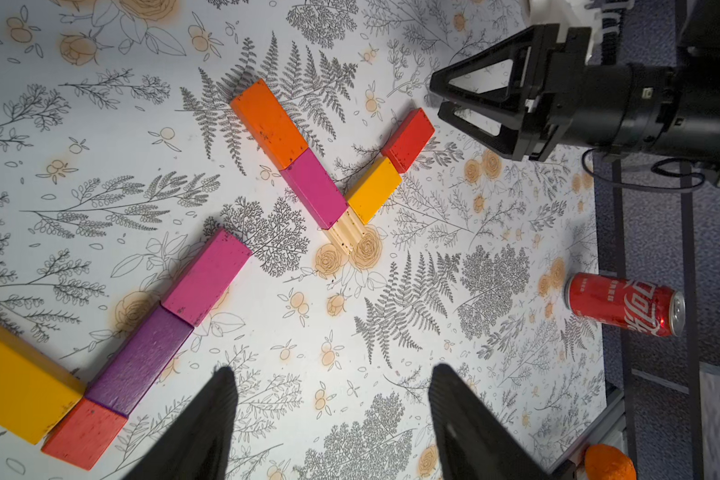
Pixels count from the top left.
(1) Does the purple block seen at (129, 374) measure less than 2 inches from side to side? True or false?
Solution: true
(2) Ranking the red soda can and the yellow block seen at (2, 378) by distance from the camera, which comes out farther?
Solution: the red soda can
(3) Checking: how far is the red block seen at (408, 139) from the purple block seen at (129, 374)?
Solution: 11 inches
